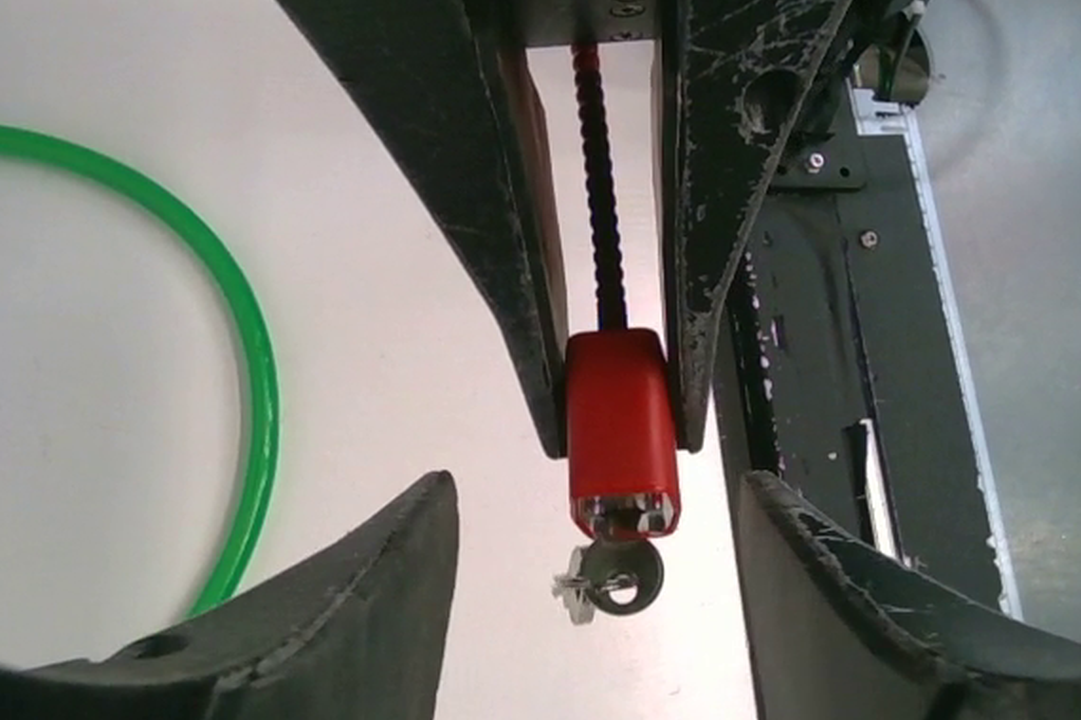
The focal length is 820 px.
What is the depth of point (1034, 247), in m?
0.50
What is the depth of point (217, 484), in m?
0.35
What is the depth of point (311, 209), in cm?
39.1
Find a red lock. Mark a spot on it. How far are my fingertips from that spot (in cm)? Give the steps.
Where the fingertips would meet: at (598, 490), depth ≈ 14.9 cm
Red lock: at (617, 385), depth ≈ 13.9 cm
Forward = object depth - fingertip depth = 13.9 - 14.9 = -1.0 cm
Right of the fingertips ≈ 0.3 cm
Down from the fingertips ≈ -1.9 cm
Distance = sqrt(forward^2 + right^2 + down^2) = sqrt((-1.0)^2 + 0.3^2 + (-1.9)^2) = 2.2 cm
